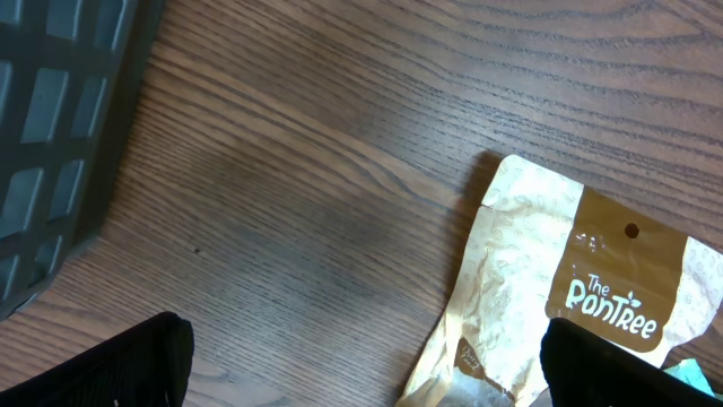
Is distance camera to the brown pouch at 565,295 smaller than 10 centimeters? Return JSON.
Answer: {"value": false}
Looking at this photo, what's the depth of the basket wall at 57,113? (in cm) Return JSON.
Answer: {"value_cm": 14.3}
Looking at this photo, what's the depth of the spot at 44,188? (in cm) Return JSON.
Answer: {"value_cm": 15.0}
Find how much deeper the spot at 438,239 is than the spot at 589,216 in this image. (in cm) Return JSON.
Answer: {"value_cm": 3.2}
